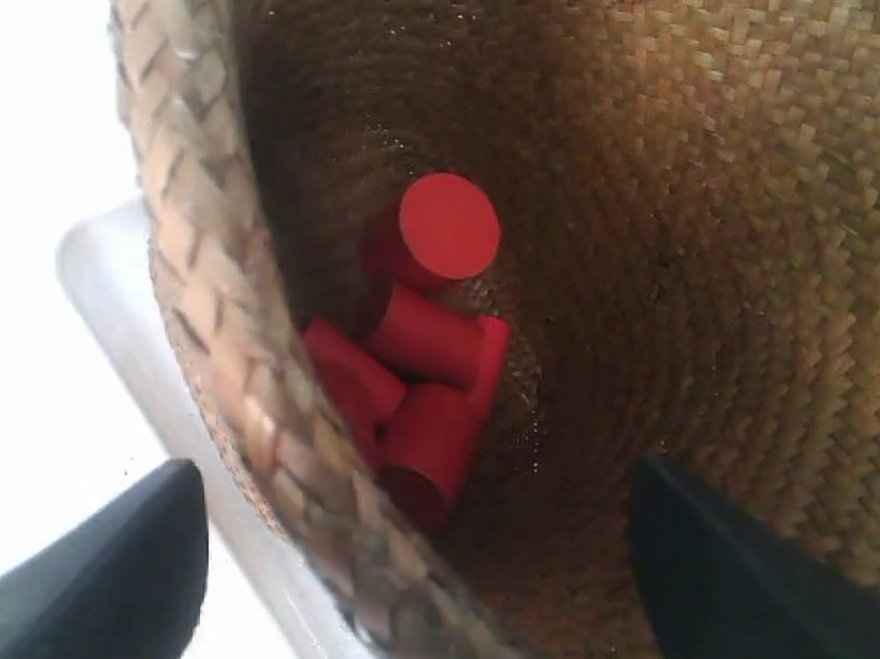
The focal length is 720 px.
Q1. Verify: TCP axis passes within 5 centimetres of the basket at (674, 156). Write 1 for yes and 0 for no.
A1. 0

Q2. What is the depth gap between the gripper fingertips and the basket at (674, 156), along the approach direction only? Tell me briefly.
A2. Something like 20.0 centimetres.

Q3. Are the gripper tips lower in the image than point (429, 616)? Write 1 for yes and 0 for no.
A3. 0.

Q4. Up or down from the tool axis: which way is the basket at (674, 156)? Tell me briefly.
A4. You'd move up.

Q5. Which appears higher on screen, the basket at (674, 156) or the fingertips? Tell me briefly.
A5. In the photo, the basket at (674, 156) appears higher than the fingertips.

